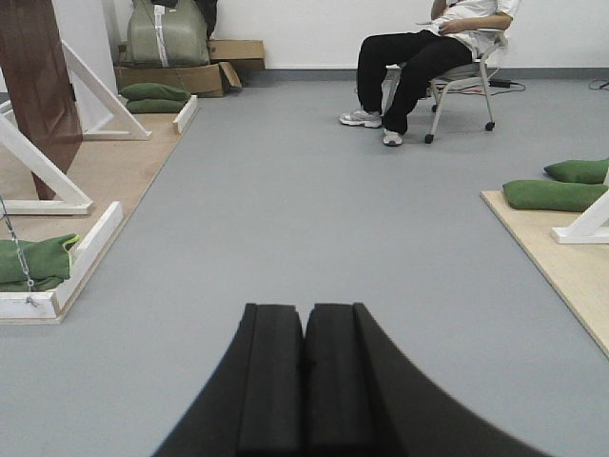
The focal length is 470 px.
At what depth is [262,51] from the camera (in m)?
3.893

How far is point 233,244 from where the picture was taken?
184.7 cm

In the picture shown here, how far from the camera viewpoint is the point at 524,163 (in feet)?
8.446

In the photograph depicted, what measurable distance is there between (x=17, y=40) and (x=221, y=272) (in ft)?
3.846

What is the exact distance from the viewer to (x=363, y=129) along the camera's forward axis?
308.3 centimetres

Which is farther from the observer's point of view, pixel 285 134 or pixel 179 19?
pixel 179 19

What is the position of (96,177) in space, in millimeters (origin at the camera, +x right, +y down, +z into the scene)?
(-1040, -177, 2376)

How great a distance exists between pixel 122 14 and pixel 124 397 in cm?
370.2

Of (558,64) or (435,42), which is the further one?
(558,64)

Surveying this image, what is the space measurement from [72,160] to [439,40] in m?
2.156

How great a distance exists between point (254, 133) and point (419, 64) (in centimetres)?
108.1

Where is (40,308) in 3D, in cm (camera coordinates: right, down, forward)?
(-79.0, 28.8, 142.5)

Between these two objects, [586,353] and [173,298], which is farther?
[173,298]

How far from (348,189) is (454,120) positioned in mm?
1361

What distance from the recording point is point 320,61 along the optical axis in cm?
421.3

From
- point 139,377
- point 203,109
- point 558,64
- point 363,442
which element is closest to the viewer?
point 363,442

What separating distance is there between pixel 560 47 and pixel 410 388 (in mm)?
4858

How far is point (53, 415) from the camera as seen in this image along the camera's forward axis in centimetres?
115.2

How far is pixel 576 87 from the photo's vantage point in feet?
13.320

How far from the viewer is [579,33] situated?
4.102m

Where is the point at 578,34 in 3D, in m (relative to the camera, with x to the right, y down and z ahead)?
(2.359, -1.539, 4.107)

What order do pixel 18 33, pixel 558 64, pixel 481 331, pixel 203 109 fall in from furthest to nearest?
1. pixel 558 64
2. pixel 203 109
3. pixel 18 33
4. pixel 481 331

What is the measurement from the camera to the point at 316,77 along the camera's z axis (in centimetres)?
427.7
